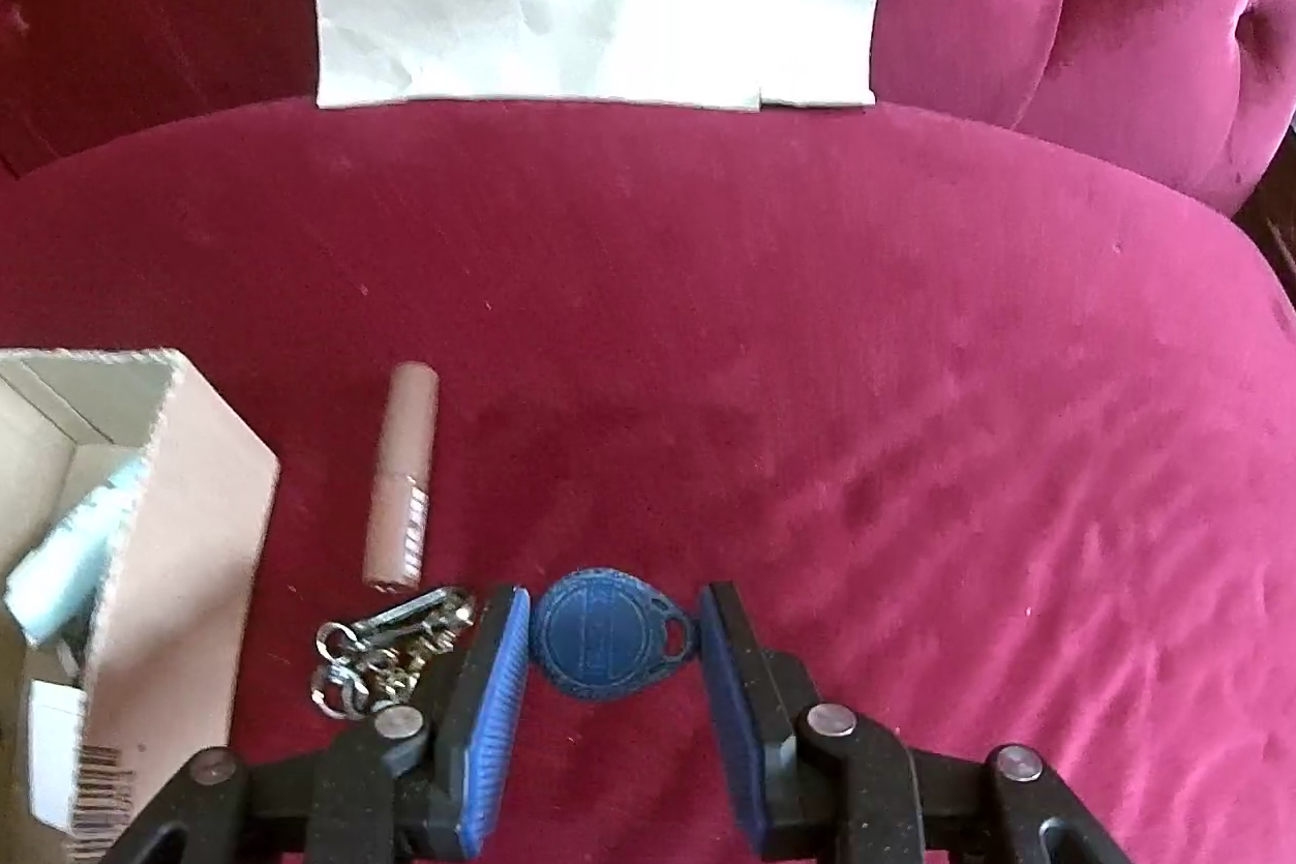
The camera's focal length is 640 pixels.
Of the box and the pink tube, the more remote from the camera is the pink tube.
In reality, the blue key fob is 29 millimeters wide.
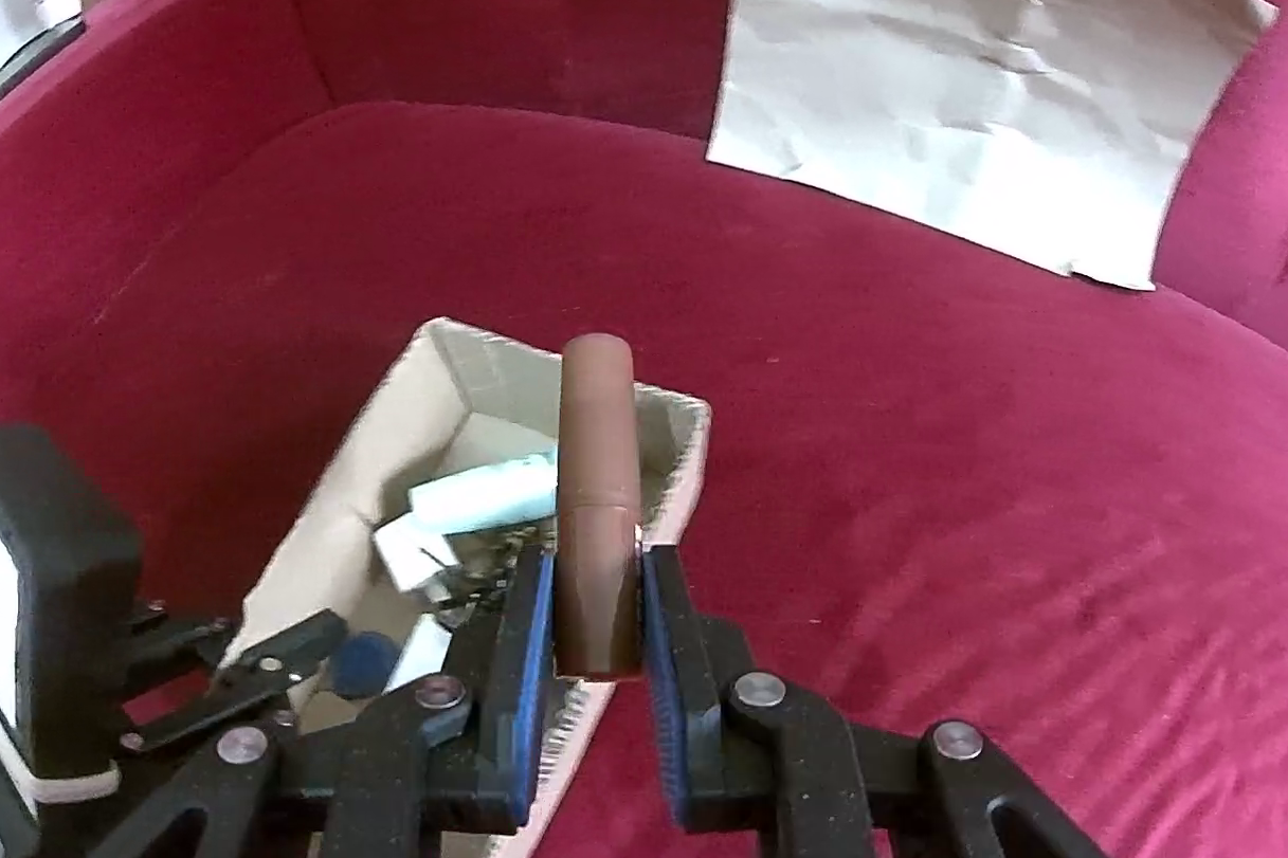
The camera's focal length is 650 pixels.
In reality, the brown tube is 16 millimeters wide.
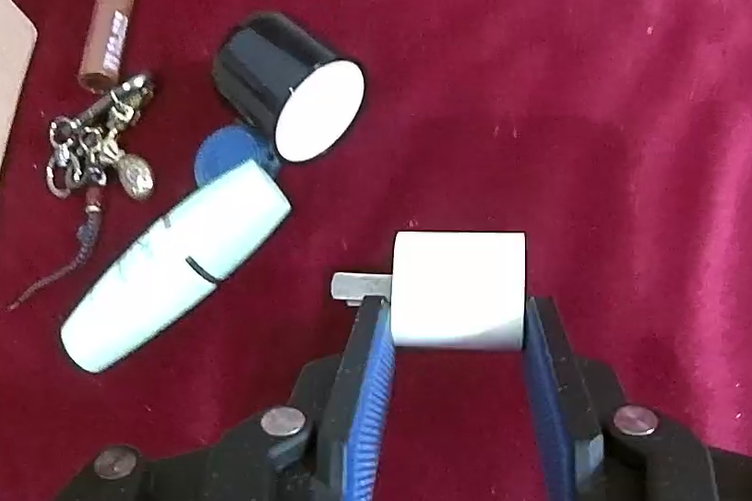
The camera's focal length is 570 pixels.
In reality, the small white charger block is 29 millimeters wide.
